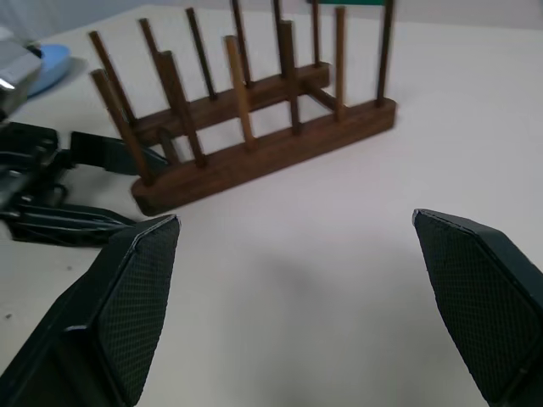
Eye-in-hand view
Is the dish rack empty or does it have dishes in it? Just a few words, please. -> Empty, no dishes
Find the distance between the spot at pixel column 176, row 228 and the camera. Round it. -> 0.10 metres
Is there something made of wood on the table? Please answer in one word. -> Yes
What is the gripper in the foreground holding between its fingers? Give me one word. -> Nothing
What's the spatial distance between the rack at column 255, row 144 and the spot at pixel column 111, row 299? Round it. -> 0.20 metres
